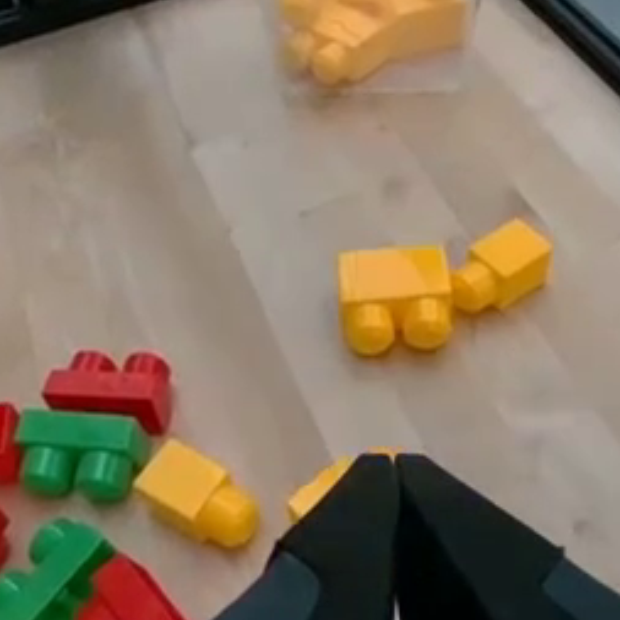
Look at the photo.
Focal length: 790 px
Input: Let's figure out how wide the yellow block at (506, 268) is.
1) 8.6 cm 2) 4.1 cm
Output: 2) 4.1 cm
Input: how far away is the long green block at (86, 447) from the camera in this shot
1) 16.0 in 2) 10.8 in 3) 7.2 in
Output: 1) 16.0 in
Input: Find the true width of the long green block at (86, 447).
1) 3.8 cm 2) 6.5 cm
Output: 1) 3.8 cm
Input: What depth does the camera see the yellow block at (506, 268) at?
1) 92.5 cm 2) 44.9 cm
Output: 2) 44.9 cm
